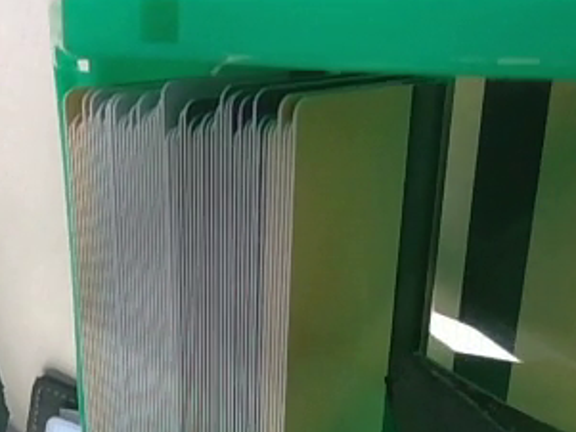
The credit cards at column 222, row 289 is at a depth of 13.9 centimetres.
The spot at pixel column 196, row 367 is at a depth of 14.6 centimetres.
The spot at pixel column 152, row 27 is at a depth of 10.7 centimetres.
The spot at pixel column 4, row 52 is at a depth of 21.1 centimetres.
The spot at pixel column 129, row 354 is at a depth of 15.0 centimetres.
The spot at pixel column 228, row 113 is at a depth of 13.0 centimetres.
